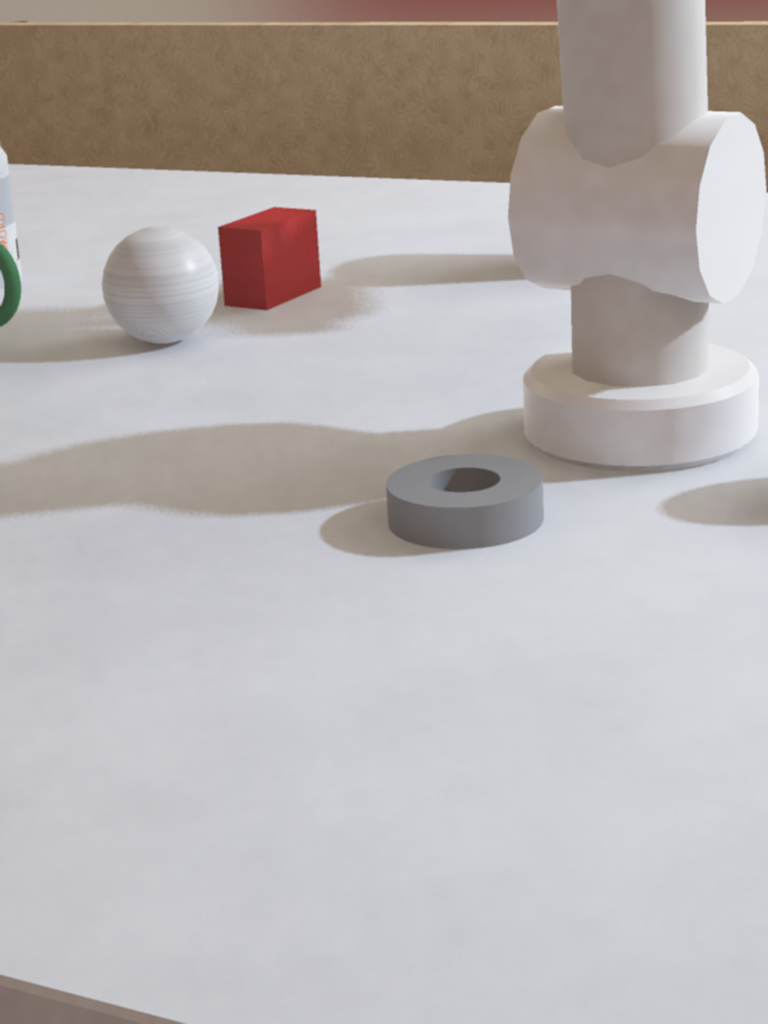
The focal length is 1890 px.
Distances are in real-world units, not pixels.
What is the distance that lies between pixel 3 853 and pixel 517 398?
0.48 m

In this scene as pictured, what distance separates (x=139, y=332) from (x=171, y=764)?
521mm

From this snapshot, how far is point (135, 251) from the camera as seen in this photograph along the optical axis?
110.1cm

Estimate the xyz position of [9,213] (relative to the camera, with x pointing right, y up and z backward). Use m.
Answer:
(-0.256, 0.204, -1.289)

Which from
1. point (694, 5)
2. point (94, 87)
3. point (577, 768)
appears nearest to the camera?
point (577, 768)

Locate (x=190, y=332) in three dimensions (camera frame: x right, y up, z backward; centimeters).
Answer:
(-11.5, 10.7, -112.5)

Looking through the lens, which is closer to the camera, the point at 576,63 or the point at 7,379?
the point at 576,63

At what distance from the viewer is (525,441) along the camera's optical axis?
931mm

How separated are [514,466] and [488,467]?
0.038ft

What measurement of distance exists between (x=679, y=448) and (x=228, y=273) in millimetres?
424

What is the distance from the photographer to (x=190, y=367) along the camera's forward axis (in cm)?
108.6

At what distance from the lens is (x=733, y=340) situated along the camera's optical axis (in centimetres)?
107.7

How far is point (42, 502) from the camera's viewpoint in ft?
2.91

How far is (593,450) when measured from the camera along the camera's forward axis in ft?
2.89

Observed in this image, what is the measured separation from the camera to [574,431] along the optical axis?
884 millimetres

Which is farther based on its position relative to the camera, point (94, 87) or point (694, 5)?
point (94, 87)

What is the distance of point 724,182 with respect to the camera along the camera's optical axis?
0.85 meters

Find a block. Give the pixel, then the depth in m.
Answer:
(269,257), 1.192 m
